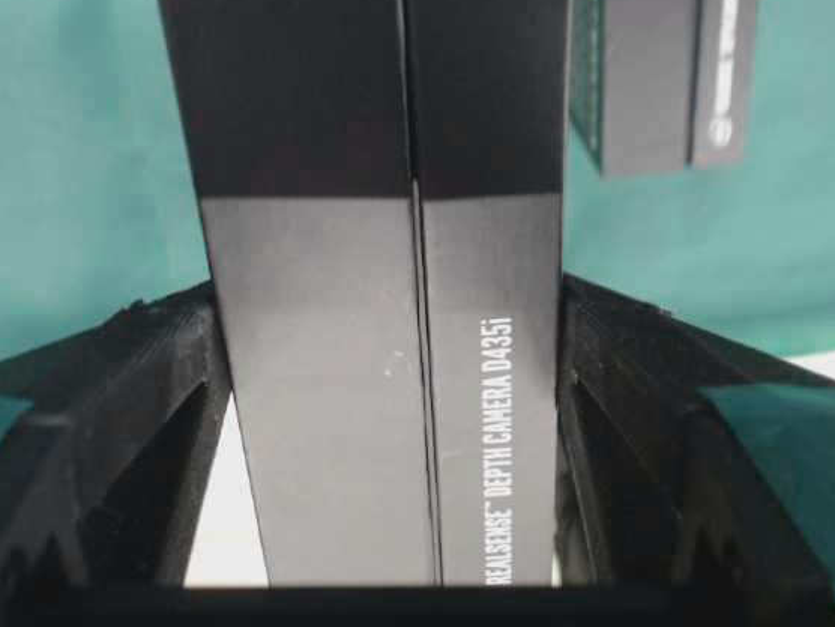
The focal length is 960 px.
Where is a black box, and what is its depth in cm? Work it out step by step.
Position in the image: (367, 206)
Opposite edges: (207, 245), (562, 245)
Size in the image = 562 - 207 = 355 px
Real size ≈ 5.2 cm
Distance = focal length × real size / size in the image = 960 × 5.2 / 355 = 14.1 cm
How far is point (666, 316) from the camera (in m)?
0.133
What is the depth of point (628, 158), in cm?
36.4
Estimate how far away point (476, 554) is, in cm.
17.0
